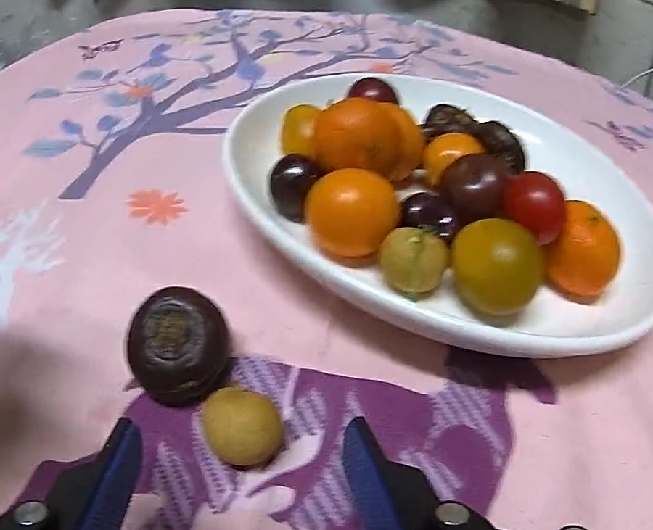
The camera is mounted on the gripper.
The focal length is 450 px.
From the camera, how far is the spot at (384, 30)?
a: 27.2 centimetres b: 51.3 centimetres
b

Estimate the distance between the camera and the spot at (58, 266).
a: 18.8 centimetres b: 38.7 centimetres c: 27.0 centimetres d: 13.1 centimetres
a

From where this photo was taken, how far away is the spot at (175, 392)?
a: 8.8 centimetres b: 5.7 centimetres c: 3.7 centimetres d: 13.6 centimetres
d

